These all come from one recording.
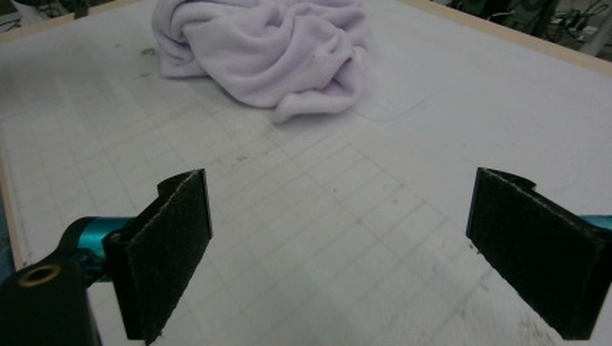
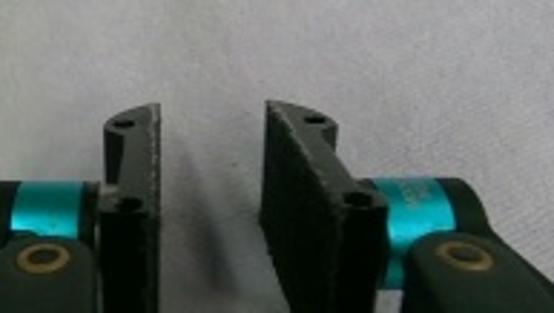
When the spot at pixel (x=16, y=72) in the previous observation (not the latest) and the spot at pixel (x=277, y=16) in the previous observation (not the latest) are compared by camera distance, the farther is the spot at pixel (x=16, y=72) in the previous observation (not the latest).
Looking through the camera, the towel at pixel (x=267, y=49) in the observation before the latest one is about 11.2 in away.
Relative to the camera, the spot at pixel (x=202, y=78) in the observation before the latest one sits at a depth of 13.4 in.
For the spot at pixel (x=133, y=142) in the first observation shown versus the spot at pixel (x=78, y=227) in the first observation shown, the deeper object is the spot at pixel (x=133, y=142) in the first observation shown.
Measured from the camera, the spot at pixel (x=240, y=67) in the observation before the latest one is 11.4 in away.
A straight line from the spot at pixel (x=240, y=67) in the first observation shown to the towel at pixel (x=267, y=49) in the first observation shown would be 1.2 in long.
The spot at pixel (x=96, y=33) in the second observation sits 5.5 in from the camera.
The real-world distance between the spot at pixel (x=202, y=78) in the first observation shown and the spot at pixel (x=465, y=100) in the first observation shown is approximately 10.7 in.
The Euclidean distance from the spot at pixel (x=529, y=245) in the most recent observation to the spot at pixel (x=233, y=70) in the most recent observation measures 2.8 in.
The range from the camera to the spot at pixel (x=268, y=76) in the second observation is 5.8 in.
